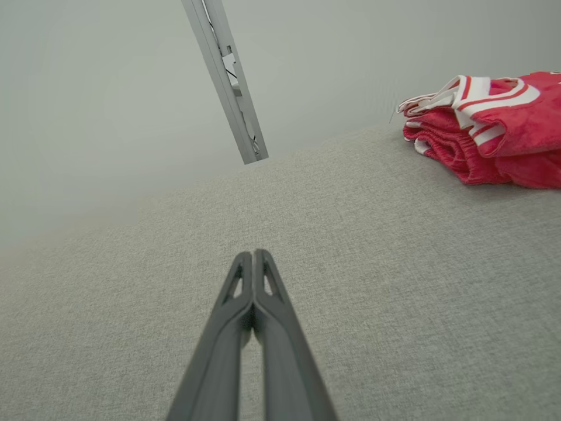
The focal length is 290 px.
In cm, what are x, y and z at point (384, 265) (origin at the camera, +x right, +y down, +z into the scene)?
(7.2, 3.8, 21.1)

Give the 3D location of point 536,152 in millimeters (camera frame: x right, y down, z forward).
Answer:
(184, -42, 220)

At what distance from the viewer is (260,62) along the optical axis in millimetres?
608

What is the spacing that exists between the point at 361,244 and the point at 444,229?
0.06 metres

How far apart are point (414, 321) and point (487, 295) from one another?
0.149 feet

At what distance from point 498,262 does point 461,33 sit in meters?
0.59

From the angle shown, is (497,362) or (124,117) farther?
(124,117)

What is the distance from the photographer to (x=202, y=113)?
0.65 metres

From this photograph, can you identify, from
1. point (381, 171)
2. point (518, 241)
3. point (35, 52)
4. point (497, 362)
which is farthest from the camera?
point (35, 52)

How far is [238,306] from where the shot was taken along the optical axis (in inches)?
3.04

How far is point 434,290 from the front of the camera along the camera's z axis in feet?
0.62

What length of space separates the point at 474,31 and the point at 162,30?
62.2cm

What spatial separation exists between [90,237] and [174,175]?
0.37m

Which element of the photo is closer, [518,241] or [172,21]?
[518,241]

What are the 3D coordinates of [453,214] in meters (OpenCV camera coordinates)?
(0.132, 0.003, 0.234)

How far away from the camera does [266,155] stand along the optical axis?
727 mm

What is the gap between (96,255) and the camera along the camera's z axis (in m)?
0.33

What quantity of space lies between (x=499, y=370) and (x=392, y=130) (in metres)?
0.30

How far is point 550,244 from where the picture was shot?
197mm

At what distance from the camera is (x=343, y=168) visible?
13.14 inches

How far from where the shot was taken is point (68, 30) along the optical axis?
0.53 m

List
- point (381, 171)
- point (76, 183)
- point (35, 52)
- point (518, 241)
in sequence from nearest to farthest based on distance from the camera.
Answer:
point (518, 241)
point (381, 171)
point (35, 52)
point (76, 183)

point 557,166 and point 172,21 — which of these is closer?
point 557,166
